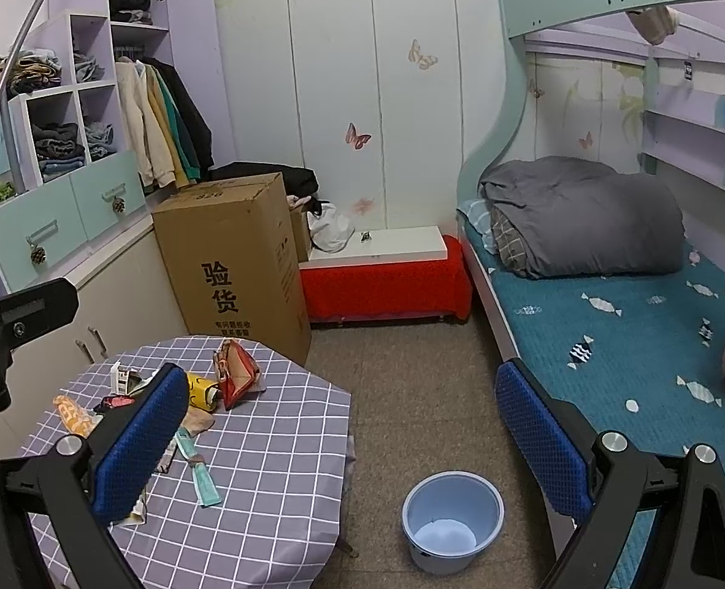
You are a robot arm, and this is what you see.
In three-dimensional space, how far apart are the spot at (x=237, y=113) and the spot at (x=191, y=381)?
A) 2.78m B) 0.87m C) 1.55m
C
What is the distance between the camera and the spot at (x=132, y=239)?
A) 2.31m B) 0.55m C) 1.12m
C
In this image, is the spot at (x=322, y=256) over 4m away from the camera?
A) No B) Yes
A
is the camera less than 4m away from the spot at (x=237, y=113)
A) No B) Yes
B
